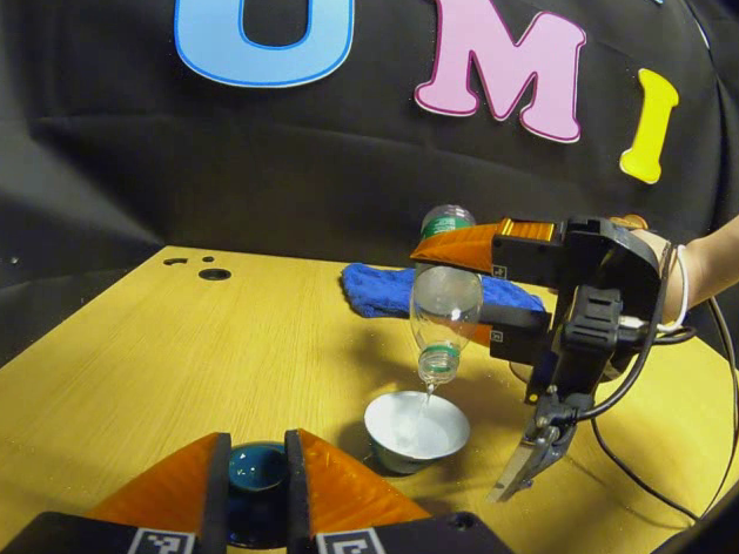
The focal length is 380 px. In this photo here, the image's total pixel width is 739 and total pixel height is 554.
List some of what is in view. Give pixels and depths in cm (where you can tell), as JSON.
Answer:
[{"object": "bottle", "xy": [444, 311]}, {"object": "lid", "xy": [255, 470]}, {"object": "teacup", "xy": [417, 430], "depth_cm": 27.1}, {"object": "cloth", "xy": [381, 288], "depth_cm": 58.4}, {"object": "table", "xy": [155, 353], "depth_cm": 34.1}]

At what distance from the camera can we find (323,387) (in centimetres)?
35.5

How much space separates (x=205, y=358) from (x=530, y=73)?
2.452 ft

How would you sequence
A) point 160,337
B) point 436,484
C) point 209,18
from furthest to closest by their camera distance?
point 209,18
point 160,337
point 436,484

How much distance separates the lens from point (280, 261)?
2.322 ft

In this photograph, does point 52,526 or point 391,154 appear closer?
point 52,526

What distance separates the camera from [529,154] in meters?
0.65

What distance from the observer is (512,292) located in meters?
0.65

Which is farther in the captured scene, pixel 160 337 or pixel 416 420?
pixel 160 337

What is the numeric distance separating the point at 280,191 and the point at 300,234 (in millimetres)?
101

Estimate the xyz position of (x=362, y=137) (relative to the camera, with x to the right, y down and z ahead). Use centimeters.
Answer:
(0.1, -26.3, 59.8)

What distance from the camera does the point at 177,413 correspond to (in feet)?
0.87

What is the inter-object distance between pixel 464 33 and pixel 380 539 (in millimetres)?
720

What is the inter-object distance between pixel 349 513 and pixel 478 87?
691 mm

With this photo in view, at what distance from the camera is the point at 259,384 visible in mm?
336

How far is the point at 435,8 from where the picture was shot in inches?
19.27

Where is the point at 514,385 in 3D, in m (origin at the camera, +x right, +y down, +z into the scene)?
(0.181, 0.141, 0.412)

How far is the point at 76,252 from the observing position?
56.0 centimetres
